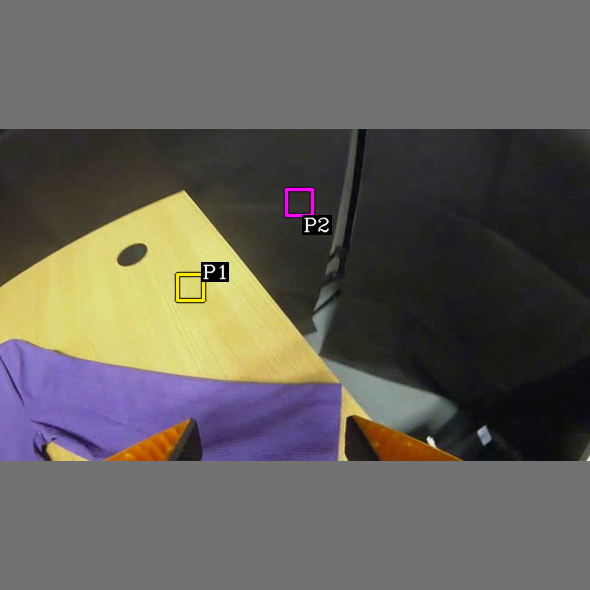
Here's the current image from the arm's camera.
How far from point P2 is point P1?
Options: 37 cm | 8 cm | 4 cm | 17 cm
37 cm
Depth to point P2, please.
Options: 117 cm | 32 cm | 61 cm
61 cm
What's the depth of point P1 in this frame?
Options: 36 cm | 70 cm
36 cm
